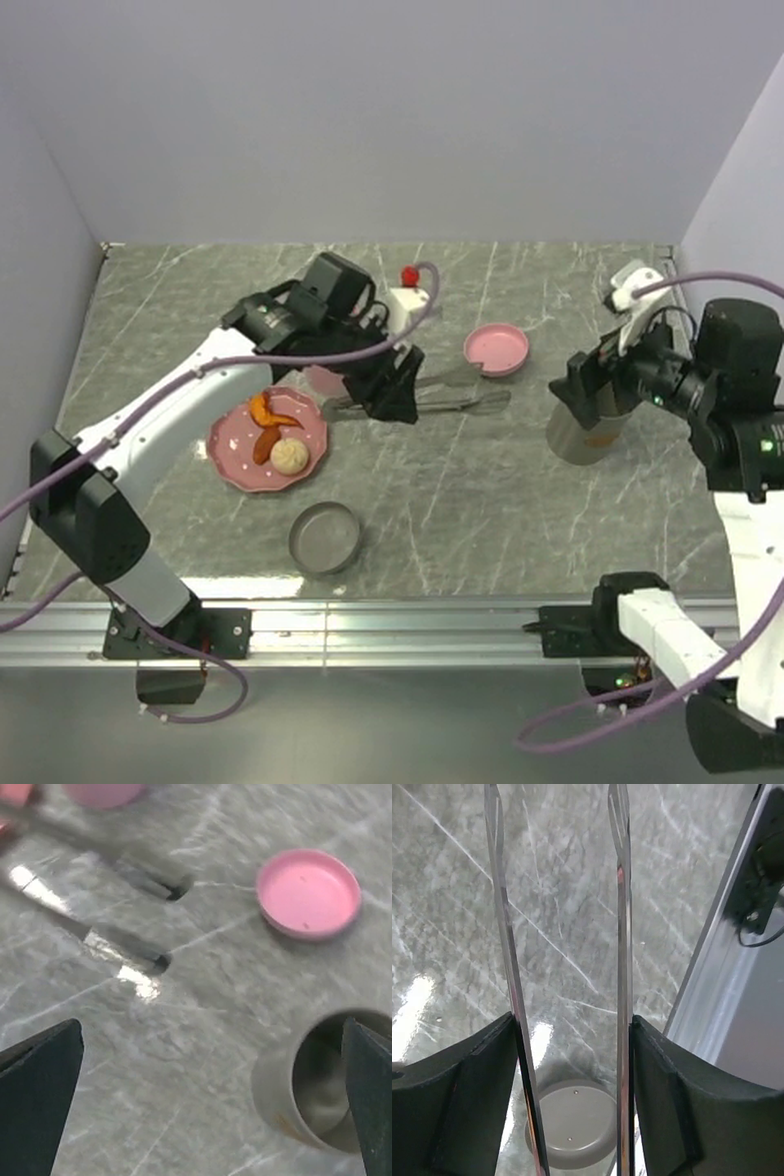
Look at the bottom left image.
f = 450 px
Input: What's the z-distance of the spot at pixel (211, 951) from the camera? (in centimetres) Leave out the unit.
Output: 49.4
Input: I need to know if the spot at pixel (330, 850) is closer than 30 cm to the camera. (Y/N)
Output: N
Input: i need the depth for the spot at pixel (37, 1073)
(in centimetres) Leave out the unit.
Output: 11.9
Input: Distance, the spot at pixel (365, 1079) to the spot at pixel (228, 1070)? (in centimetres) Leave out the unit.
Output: 34.9
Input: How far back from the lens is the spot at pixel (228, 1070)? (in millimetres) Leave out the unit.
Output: 463
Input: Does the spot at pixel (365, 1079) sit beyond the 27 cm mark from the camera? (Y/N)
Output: N
